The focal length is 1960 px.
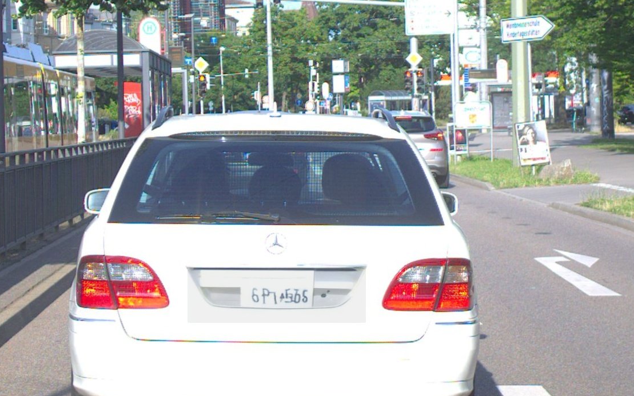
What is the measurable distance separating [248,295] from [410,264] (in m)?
0.65

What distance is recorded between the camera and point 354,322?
7.66 metres

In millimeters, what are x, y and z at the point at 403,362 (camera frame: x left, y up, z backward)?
(-335, -627, -7588)

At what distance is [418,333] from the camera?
7.58 m

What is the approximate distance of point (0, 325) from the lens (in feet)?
40.7

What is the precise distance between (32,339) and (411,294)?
5.64 m

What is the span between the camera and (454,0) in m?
67.7

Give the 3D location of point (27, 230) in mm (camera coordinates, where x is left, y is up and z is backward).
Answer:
(2643, -290, -17859)

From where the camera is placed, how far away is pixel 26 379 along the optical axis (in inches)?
428

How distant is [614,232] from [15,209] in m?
9.02

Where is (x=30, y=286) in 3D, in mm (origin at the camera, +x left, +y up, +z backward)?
(2202, -678, -15039)

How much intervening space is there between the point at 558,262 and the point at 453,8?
4912 cm

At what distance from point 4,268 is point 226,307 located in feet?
29.1

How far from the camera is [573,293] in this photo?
16.0m

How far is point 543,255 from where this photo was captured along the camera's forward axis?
65.8 feet

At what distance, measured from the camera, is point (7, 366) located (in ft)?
37.3

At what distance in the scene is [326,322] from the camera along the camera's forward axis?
7.60 metres
